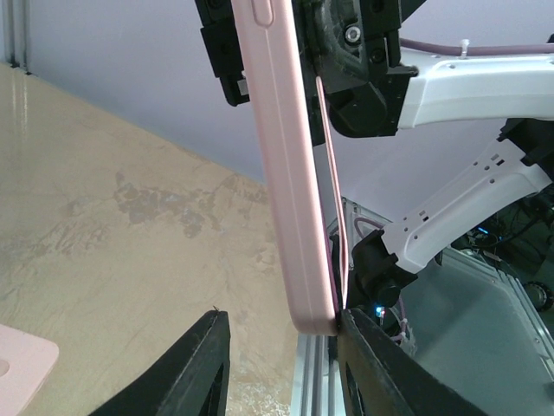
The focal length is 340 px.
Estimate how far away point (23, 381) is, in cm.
30.6
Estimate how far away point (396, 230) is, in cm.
46.1
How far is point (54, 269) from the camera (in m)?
0.40
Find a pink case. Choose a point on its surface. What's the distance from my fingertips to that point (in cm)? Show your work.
Where the fingertips would meet: at (282, 328), depth: about 9.5 cm
Pink case: at (264, 22), depth: about 8.1 cm
Forward = object depth - fingertip depth = 8.1 - 9.5 = -1.4 cm
Right of the fingertips: about -0.5 cm
Down from the fingertips: about -7.9 cm
Total distance = sqrt(forward^2 + right^2 + down^2) = sqrt((-1.4)^2 + (-0.5)^2 + (-7.9)^2) = 8.0 cm
